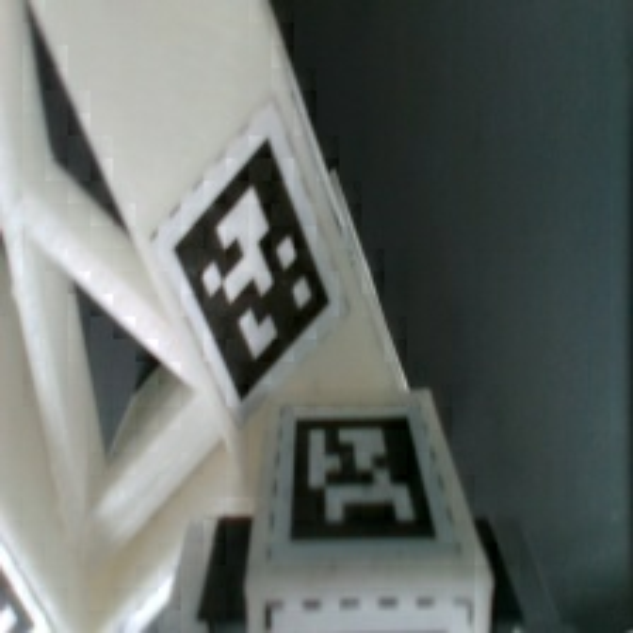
At what distance from the camera does the spot at (549, 535) appear? Answer in m. Tell me briefly.

The z-distance from the camera to the spot at (549, 535) is 0.215 m.

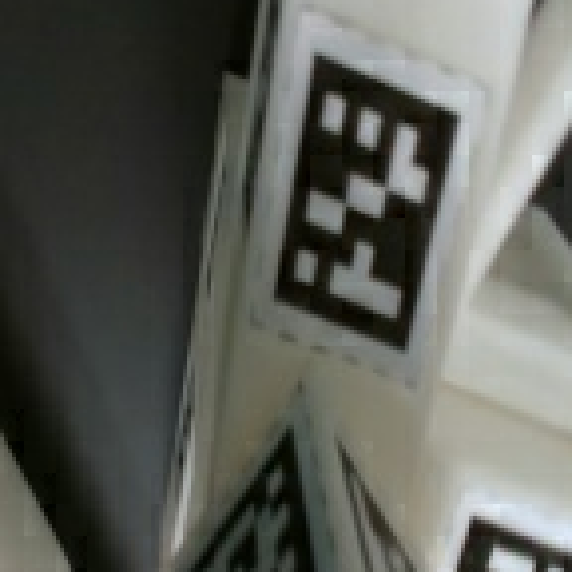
At what distance from the camera does the spot at (450, 387) appear? Answer in m. Tell me briefly.

The z-distance from the camera to the spot at (450, 387) is 0.098 m.

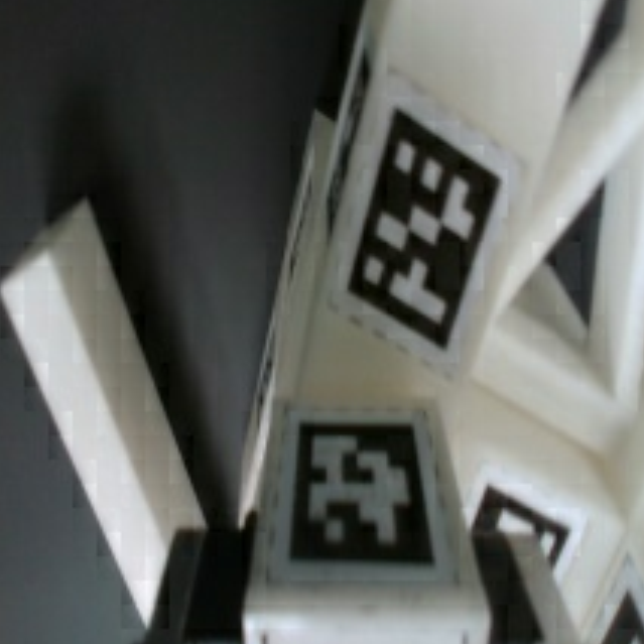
At what distance from the camera does the spot at (542, 185) appear? Answer in m. Tell me briefly.

The z-distance from the camera to the spot at (542, 185) is 0.093 m.

